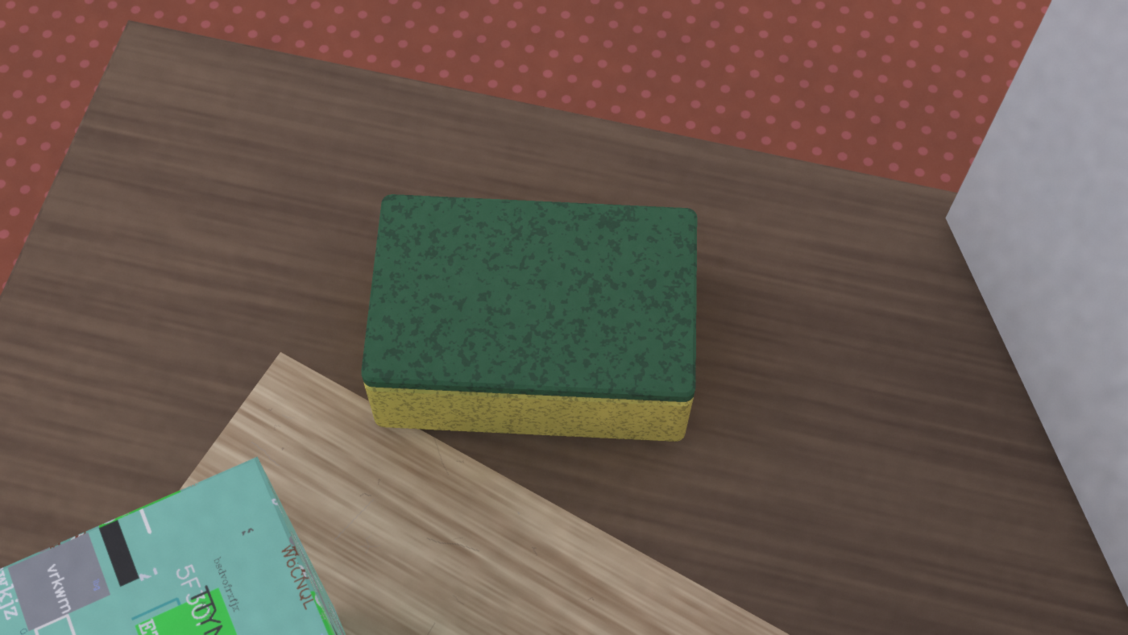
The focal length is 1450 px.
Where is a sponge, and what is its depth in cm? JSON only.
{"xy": [532, 317], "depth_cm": 43.9}
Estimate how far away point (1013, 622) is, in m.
0.439
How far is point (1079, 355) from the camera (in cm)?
42.8
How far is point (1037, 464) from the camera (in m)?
0.462
